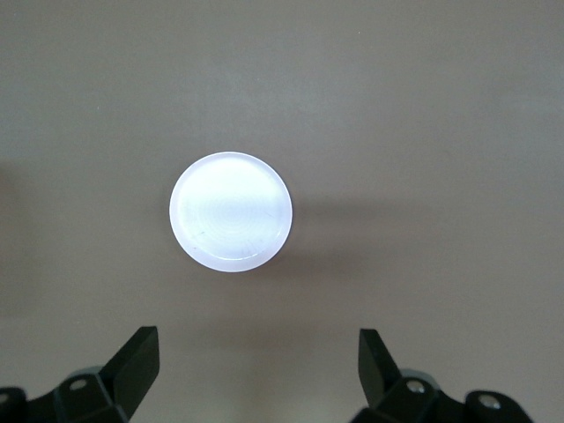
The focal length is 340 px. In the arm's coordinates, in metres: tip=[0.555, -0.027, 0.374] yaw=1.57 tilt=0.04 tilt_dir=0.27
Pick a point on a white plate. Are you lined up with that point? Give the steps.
White plate: at (230, 211)
Going straight down, the gripper lands at: (271, 214)
Gap right in the image ≈ -0.064 m
Gap up in the image ≈ 0.006 m
Image right, in the arm's axes = (cos(yaw), sin(yaw)) = (cos(1.57), sin(1.57)) = (0.001, 1.000)
Image up, in the arm's axes = (-sin(yaw), cos(yaw)) = (-1.000, 0.001)
Move = gap right × image right + gap up × image up = -0.064 × (0.001, 1.000) + 0.006 × (-1.000, 0.001) = (-0.006, -0.064) m
Goal = tip + move = (0.555, -0.027) + (-0.006, -0.064) = (0.549, -0.091) m
Length of the move = √((-0.006)² + (-0.064)²) = 0.064 m
Lined up (within 0.02 m)? 0.064 ≥ 0.02, so no
